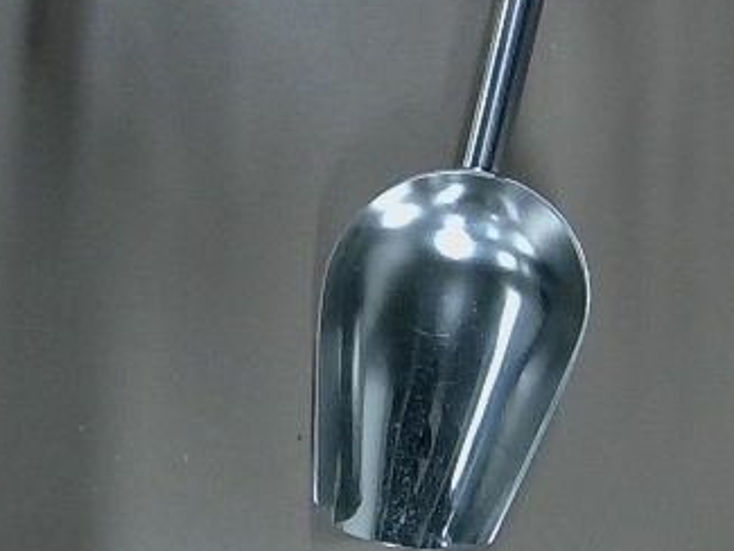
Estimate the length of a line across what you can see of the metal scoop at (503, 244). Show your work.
Physical size ≈ 8.2 cm
Edge pixels: (373, 201), (585, 272)
Apparent size = √((585 − 373)² + (272 − 201)²) = 224 px
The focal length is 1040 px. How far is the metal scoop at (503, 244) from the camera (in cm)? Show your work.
Distance from the camera = focal length × physical size ÷ apparent size = 1040 × 8.2 ÷ 224 = 38.1 cm
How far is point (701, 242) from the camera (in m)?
0.42
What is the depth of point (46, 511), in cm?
41.4
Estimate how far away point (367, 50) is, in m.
0.43
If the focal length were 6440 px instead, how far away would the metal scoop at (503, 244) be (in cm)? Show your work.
Distance from the camera = focal length × physical size ÷ apparent size = 6440 × 8.2 ÷ 224 = 235.7 cm
